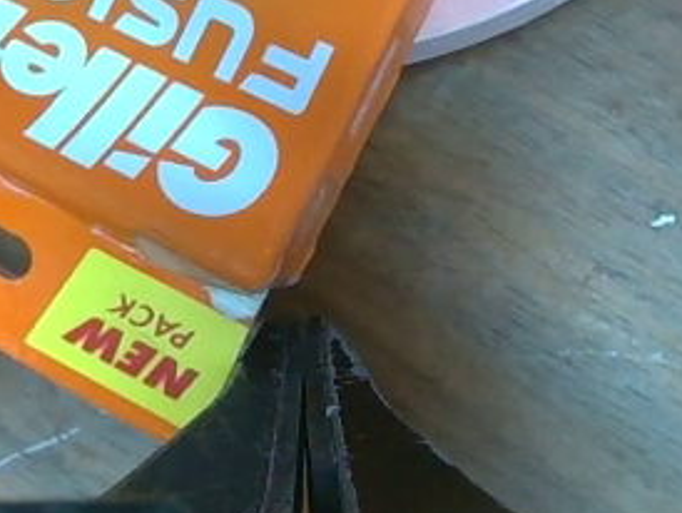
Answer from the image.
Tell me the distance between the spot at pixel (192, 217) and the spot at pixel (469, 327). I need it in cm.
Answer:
about 6.6 centimetres
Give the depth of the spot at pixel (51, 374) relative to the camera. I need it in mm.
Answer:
about 131 millimetres
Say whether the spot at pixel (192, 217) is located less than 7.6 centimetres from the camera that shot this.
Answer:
no
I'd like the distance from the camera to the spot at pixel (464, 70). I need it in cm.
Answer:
about 16.5 centimetres
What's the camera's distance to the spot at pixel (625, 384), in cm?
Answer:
about 16.3 centimetres
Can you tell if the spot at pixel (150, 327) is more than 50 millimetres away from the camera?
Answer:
yes
